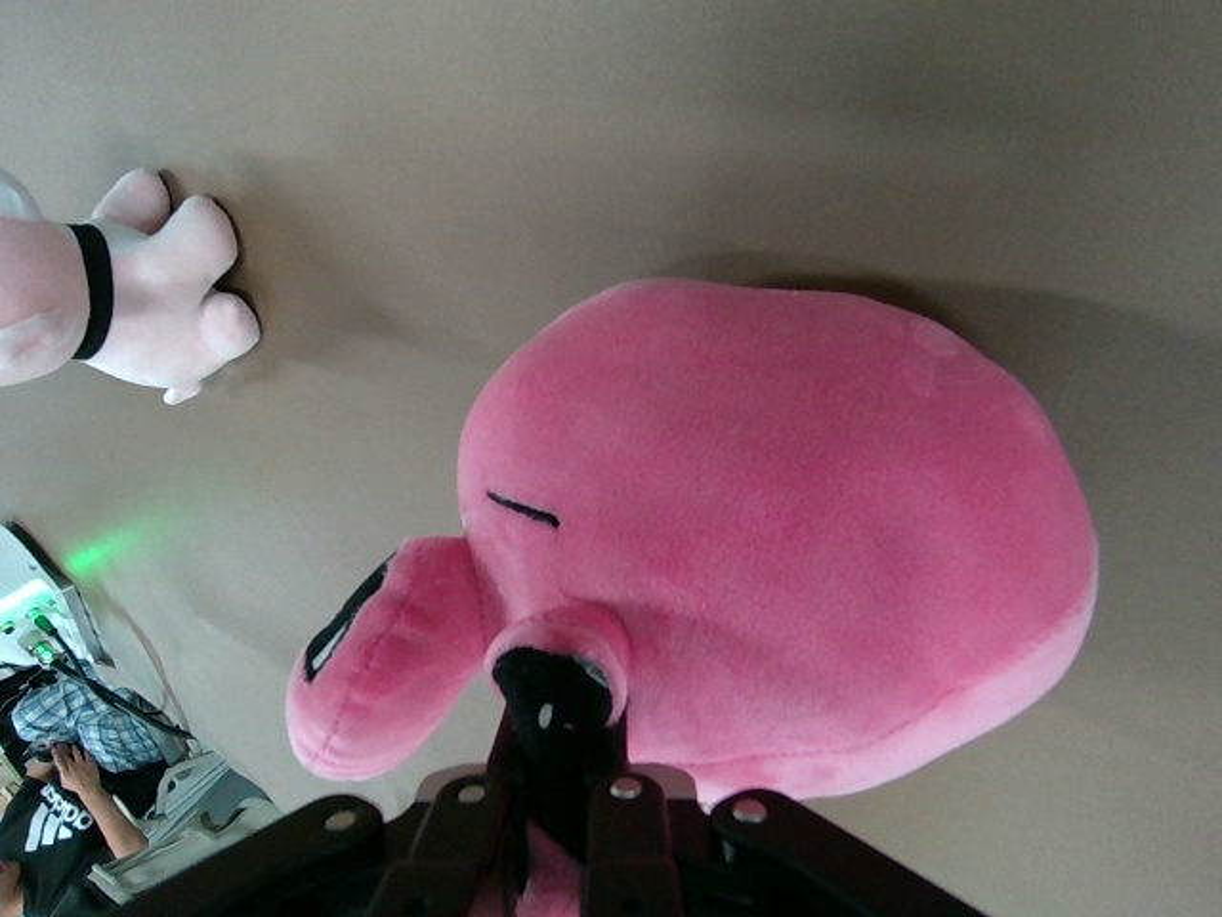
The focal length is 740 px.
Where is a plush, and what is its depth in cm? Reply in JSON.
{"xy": [111, 295], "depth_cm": 38.4}
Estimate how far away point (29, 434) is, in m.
0.786
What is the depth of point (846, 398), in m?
0.168
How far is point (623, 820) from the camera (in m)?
0.107
